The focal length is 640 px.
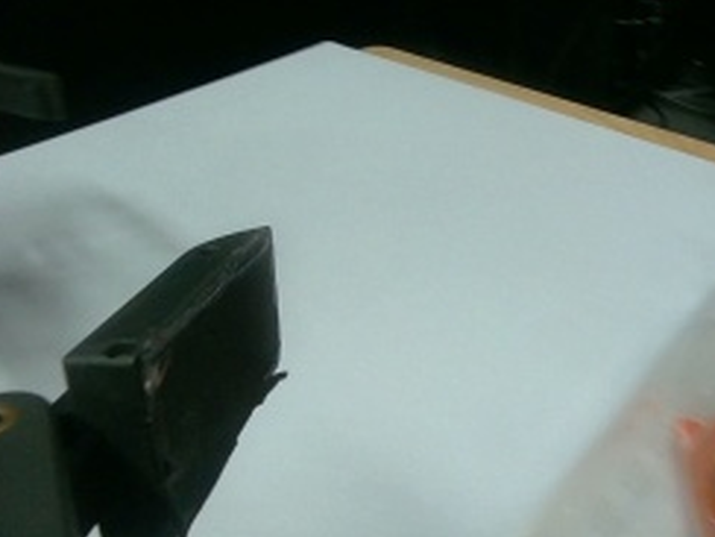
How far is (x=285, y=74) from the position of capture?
71.1 cm

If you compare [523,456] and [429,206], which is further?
[429,206]

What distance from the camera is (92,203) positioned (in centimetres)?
53.1

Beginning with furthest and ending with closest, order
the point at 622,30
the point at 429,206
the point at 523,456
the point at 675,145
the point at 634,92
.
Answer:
the point at 634,92
the point at 622,30
the point at 675,145
the point at 429,206
the point at 523,456

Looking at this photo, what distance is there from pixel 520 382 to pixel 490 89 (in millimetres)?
418

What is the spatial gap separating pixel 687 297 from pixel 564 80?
1.44 metres

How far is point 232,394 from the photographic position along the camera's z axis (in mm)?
85

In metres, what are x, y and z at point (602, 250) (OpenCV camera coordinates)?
(0.162, -0.011, 0.404)

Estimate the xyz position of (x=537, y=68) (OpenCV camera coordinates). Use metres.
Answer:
(0.492, -0.546, 1.667)

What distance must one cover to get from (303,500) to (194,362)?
0.784 ft

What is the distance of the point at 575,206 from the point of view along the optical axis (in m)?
0.45

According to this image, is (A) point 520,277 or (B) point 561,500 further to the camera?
(A) point 520,277

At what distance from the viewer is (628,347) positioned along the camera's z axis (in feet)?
1.10

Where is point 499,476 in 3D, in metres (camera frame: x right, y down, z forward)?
(0.065, 0.095, 0.288)

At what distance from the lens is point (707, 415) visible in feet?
0.91

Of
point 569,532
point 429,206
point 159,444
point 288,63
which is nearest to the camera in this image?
point 159,444

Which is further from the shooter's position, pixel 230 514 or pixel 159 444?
pixel 230 514

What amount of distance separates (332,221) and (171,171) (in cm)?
17.0

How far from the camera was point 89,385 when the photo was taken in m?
0.07

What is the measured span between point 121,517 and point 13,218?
0.52 meters

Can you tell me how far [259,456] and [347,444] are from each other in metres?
0.04

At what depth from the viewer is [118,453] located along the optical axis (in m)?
0.07

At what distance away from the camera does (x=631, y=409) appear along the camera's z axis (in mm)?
304
